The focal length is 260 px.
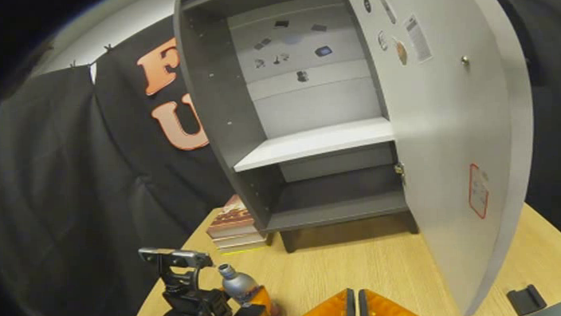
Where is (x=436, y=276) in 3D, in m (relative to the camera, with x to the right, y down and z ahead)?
(0.302, 0.266, 0.385)

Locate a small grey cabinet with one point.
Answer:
[284,134]

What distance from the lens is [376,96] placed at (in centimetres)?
85.9

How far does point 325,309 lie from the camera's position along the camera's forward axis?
0.102 m

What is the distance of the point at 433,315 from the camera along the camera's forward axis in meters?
0.297

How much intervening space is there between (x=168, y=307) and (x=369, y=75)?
1.061 metres

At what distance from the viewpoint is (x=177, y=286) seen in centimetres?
31.8

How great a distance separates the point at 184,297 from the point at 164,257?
0.071m

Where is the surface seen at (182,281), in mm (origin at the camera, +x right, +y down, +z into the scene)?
(-158, 193, 319)

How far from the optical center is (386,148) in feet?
3.143

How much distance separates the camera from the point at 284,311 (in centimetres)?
46.1

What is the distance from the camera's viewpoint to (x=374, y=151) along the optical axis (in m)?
0.961

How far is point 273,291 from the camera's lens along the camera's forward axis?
0.533 meters
